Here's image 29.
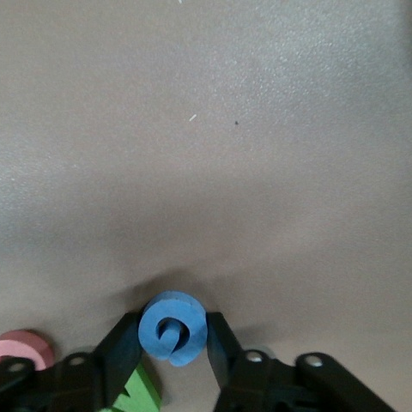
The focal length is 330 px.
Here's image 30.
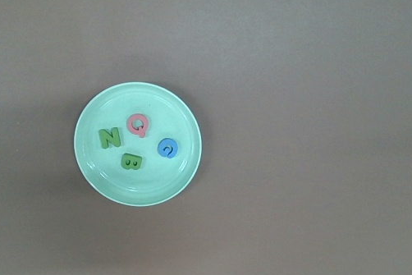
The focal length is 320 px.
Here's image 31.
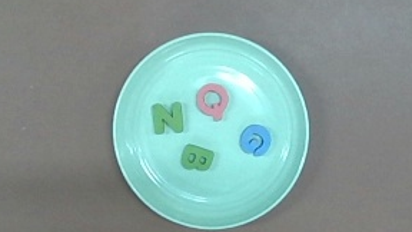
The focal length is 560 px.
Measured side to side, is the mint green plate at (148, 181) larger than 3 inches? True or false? true
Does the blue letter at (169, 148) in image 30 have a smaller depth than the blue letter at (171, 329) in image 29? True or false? false
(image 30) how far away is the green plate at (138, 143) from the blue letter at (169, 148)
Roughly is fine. roughly 2 inches
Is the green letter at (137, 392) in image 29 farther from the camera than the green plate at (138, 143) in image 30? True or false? false
